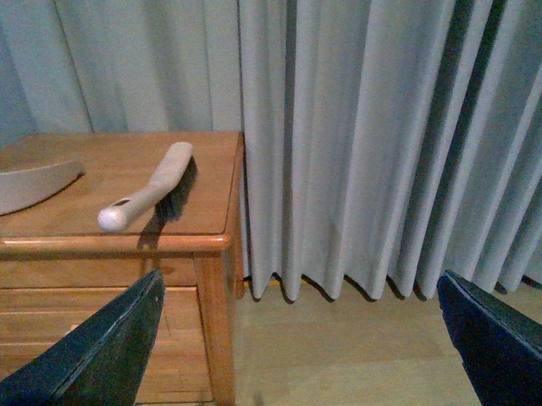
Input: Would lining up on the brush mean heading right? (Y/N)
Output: N
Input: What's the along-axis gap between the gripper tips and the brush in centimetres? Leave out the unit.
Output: 29.2
